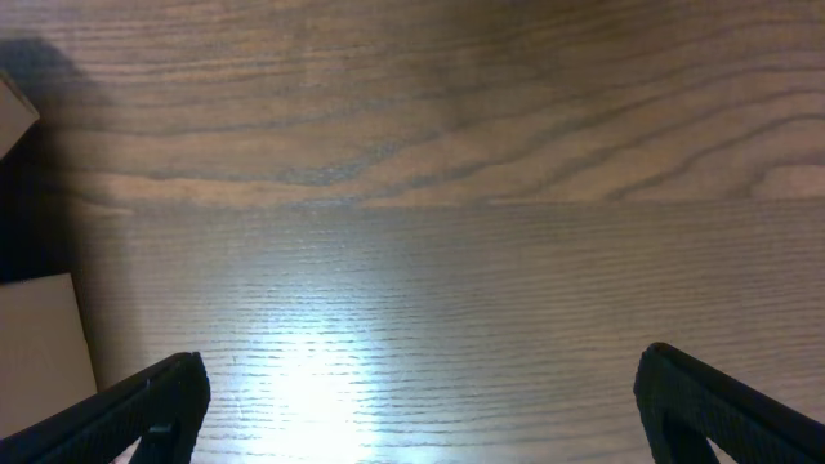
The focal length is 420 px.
Q1. For alignment with the cardboard located at [47, 378], is a rightward move of the end effector required? Return a boolean.
A1. false

Q2. how far do the fingers have to go forward to get to the cardboard located at [47, 378]
Use centimetres. Leave out the unit.
A2. 10

